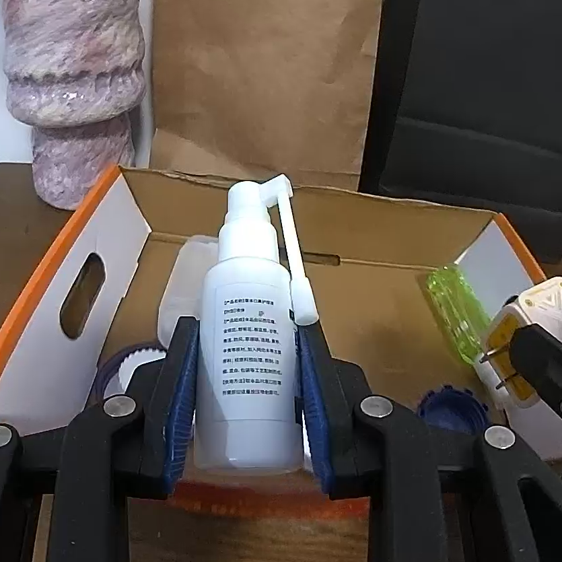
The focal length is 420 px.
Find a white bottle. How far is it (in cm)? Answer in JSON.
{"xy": [248, 429], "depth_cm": 8.7}
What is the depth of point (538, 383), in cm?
10.7
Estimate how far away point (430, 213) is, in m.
0.315
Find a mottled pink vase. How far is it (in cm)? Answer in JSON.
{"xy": [75, 44], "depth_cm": 27.7}
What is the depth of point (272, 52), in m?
0.330
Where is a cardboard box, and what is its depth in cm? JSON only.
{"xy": [371, 250], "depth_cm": 34.0}
